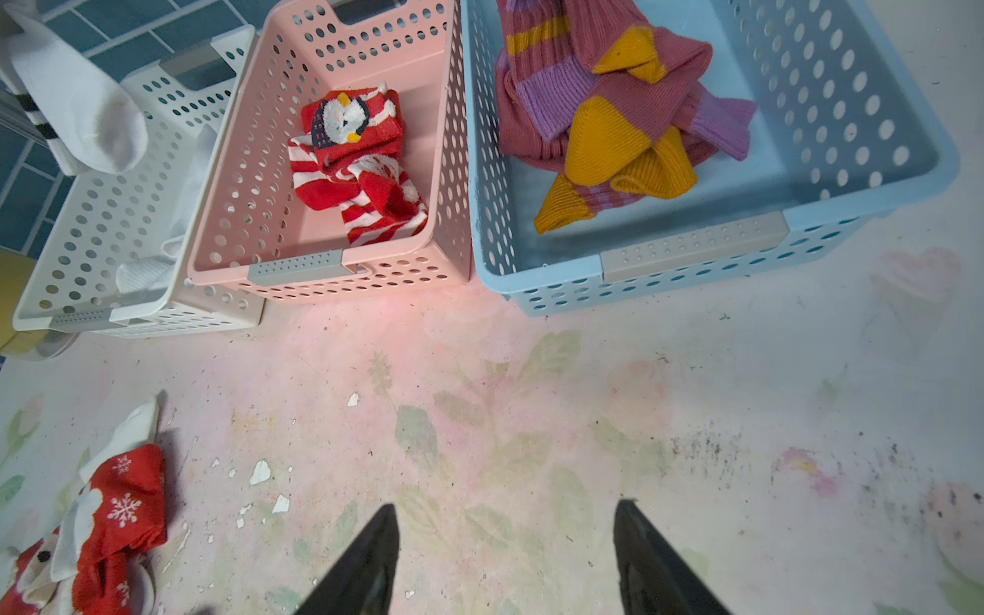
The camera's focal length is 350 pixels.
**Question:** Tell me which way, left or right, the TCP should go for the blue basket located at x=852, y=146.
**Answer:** right

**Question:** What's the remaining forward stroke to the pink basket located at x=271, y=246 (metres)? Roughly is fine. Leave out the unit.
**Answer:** 0.26

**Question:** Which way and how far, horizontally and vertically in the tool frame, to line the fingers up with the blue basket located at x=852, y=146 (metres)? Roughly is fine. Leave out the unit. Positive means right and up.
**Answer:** [0.19, 0.08]

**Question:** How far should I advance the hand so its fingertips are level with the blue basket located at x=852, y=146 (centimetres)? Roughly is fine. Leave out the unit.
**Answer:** 15

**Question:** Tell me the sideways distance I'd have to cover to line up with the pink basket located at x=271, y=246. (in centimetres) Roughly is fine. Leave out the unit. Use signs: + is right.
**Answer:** -22

